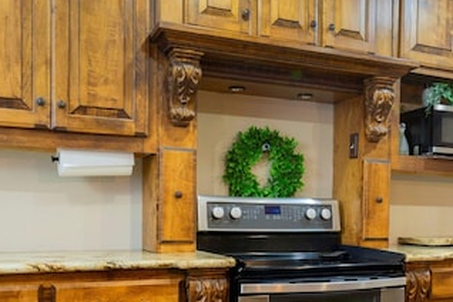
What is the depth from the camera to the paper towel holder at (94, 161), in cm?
234.2
